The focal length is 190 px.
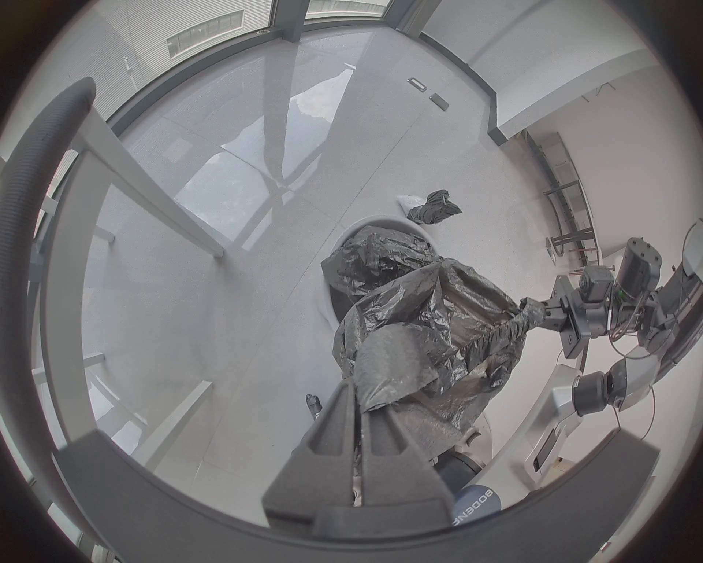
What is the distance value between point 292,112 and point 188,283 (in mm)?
615

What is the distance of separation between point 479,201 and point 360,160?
61.4 centimetres

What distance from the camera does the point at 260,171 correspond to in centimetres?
44.4

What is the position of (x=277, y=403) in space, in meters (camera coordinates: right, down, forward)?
(-0.183, 0.306, 0.409)

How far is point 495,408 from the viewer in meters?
0.70

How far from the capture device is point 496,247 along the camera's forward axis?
762 mm

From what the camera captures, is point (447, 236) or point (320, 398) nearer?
point (320, 398)

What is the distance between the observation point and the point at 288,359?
432 millimetres

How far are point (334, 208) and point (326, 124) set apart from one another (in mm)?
331

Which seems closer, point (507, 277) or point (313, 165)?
point (313, 165)

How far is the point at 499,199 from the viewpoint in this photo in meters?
0.83

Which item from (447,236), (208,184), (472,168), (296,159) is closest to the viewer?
(208,184)

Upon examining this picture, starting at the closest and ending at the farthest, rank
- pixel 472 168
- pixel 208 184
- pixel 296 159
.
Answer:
pixel 208 184
pixel 296 159
pixel 472 168

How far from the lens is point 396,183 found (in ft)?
1.94

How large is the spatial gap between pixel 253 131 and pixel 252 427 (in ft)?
2.74

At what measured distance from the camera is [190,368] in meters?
0.34

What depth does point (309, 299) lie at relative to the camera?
46.5cm

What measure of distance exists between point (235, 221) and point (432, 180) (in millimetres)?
698

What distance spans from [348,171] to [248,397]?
685 mm

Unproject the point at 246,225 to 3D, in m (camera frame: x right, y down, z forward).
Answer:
(-0.259, -0.139, 0.425)

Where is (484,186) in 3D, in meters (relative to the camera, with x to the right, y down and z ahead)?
(0.696, -0.495, 0.793)

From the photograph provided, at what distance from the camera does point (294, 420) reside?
416 mm
